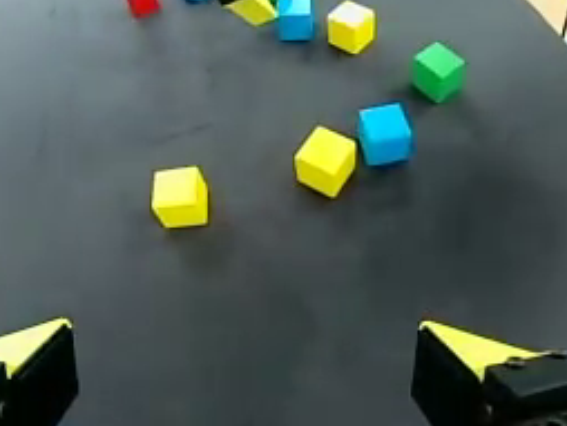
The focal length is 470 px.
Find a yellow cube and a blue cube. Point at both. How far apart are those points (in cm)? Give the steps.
Yellow cube: pixel (327, 152), depth ≈ 30.6 cm
Blue cube: pixel (387, 137), depth ≈ 30.5 cm
Difference in the image plane ≈ 4.3 cm
Depth difference = 30.6 − 30.5 = 0.1 cm
Distance = √(difference in the image plane² + depth difference²) = √(4.3² + 0.1²) = 4.3 cm
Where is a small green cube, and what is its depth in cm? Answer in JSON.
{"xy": [436, 63], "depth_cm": 33.4}
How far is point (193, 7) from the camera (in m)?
0.48
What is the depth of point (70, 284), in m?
0.32
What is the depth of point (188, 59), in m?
0.43
